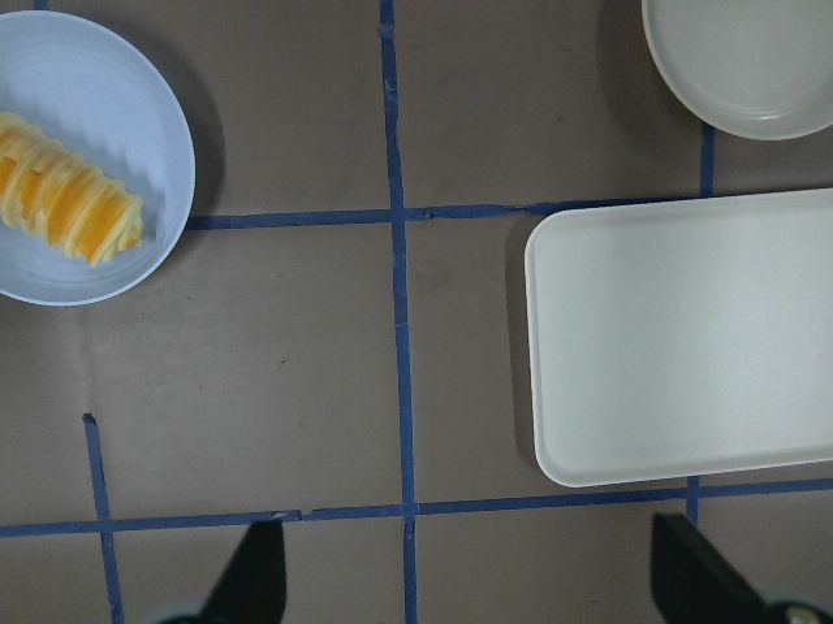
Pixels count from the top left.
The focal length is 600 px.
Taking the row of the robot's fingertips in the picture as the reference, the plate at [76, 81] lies above it.
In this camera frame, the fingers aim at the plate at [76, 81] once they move up.
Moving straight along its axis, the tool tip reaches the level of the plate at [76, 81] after 28.8 cm.
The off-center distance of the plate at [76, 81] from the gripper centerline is 25.9 cm to the left.
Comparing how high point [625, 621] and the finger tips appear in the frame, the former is lower.
